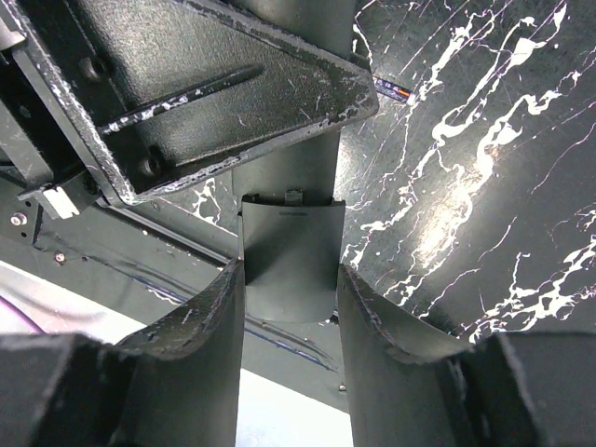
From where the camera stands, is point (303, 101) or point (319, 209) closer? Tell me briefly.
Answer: Point (303, 101) is in front.
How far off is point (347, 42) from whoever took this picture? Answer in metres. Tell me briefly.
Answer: Close to 0.108 m.
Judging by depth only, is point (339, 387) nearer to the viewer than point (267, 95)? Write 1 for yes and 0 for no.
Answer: 0
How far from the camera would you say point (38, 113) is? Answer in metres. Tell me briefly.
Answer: About 0.103 m.
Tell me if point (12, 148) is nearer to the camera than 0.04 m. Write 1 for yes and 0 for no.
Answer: 0
